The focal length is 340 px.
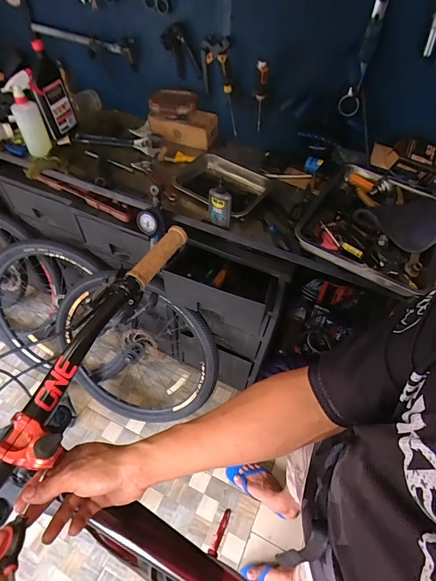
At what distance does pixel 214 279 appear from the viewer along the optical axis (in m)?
1.07

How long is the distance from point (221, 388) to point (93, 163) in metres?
1.02

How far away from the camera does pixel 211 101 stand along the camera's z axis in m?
1.06

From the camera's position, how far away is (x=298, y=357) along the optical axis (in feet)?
4.68

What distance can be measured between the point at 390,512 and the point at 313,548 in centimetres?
22.6

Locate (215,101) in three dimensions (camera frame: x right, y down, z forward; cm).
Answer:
(-0.6, -59.0, 105.2)

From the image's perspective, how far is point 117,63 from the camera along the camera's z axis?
108.9cm

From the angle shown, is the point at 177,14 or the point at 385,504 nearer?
the point at 385,504

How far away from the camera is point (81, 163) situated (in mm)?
1039

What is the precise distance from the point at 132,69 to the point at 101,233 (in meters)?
0.54

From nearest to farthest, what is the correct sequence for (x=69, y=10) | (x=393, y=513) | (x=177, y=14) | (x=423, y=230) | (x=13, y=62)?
(x=393, y=513) < (x=423, y=230) < (x=177, y=14) < (x=69, y=10) < (x=13, y=62)

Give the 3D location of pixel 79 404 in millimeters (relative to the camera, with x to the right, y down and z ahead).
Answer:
(-583, 480, 1422)

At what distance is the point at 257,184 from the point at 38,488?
84.3cm

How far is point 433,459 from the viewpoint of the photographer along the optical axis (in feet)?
0.74

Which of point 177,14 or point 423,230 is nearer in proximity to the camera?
point 423,230

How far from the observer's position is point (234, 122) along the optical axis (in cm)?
108.3

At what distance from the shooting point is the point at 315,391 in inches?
15.07

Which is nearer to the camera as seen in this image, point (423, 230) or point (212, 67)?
point (423, 230)

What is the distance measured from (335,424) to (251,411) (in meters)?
0.10

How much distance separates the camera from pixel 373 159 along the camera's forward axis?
95.1 centimetres

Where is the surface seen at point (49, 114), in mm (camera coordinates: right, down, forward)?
(-531, -553, 1062)

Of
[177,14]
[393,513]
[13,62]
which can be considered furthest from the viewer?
[13,62]

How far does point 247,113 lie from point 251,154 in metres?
0.13
